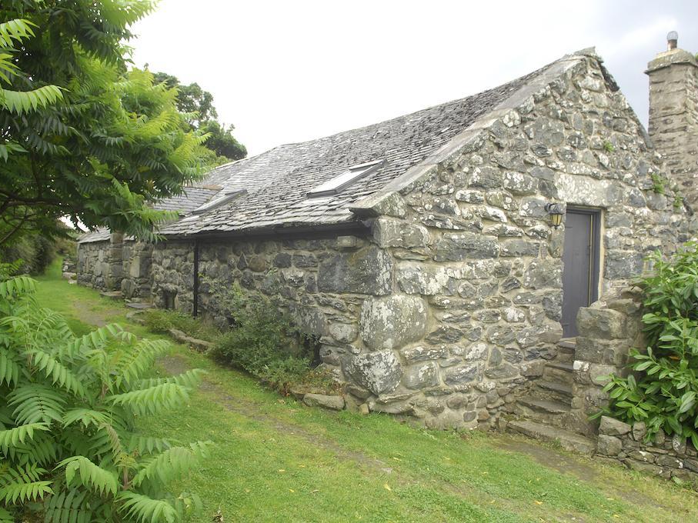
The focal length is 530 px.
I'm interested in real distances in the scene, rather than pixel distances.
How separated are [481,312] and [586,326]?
1371 mm

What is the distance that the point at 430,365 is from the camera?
22.2 ft

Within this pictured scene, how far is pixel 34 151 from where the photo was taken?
531 centimetres

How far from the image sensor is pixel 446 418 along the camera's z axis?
692cm

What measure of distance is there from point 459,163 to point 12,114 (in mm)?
4898

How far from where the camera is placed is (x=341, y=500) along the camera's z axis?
14.2 feet

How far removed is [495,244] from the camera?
24.0 feet

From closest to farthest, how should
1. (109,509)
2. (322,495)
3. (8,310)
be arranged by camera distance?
(109,509) < (8,310) < (322,495)

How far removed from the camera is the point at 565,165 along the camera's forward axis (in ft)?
26.3

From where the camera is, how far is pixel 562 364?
7907mm

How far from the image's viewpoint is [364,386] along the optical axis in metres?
6.47

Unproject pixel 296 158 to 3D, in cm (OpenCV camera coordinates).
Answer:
(-139, -273, 1407)

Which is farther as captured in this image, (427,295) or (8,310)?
(427,295)

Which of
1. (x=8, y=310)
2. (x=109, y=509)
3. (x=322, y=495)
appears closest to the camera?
(x=109, y=509)

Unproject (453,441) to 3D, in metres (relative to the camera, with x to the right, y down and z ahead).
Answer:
(1.29, 2.20, 6.44)

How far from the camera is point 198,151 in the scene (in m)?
6.43

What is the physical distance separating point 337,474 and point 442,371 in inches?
98.6

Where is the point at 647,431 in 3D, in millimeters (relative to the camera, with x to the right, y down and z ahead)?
(3422, 1944, 5956)

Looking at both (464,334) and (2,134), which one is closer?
(2,134)

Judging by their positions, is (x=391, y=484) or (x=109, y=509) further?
(x=391, y=484)

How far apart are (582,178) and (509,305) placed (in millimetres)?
2463

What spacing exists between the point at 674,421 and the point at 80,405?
5911 mm

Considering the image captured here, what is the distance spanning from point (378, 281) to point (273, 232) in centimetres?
232
